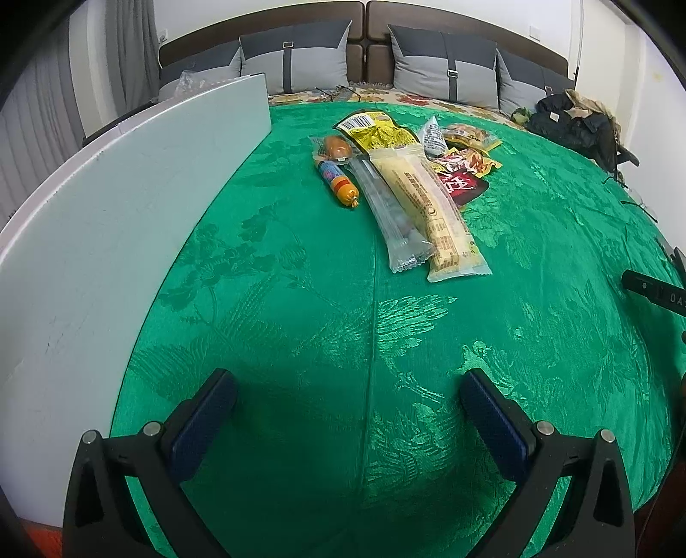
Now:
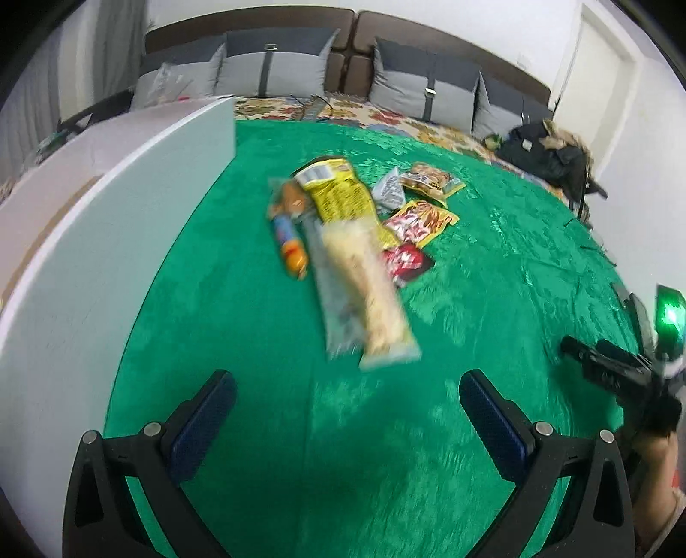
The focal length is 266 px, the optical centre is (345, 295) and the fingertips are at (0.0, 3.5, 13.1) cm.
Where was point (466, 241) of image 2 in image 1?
[513, 184]
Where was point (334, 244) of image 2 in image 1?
[386, 165]
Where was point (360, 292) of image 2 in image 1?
[420, 205]
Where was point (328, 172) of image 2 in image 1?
[369, 121]
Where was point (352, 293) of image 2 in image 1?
[411, 208]
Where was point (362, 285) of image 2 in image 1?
[420, 197]
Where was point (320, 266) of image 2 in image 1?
[372, 194]
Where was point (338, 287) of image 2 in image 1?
[395, 205]
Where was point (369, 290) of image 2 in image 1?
[428, 202]
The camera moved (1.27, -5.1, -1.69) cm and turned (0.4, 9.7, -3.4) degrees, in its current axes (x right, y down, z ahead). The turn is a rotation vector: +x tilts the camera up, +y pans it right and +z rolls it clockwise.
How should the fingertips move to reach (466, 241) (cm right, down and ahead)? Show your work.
In image 1: (513, 184)
Lens distortion: too large to triangulate
Estimated depth ~ 28.9 cm
Right of the camera ~ 14.4 cm
Down from the camera ~ -6.4 cm
Offset = (right, down, depth) - fingertips = (14.4, -6.4, 28.9) - (0.0, 3.5, 13.1) = (14.4, -9.9, 15.8) cm
Between the fingers? no
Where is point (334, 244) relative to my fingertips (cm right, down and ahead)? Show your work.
In image 1: (386, 165)
Lens distortion: too large to triangulate
Estimated depth ~ 18.7 cm
Right of the camera = (x - centre x) * depth / focal length = (334 - 345) * 18.7 / 266 = -0.8 cm
Down from the camera = (y - centre y) * depth / focal length = (244 - 295) * 18.7 / 266 = -3.6 cm
Offset = (right, down, depth) - fingertips = (-0.8, -3.6, 18.7) - (0.0, 3.5, 13.1) = (-0.8, -7.1, 5.6) cm
Between the fingers? no
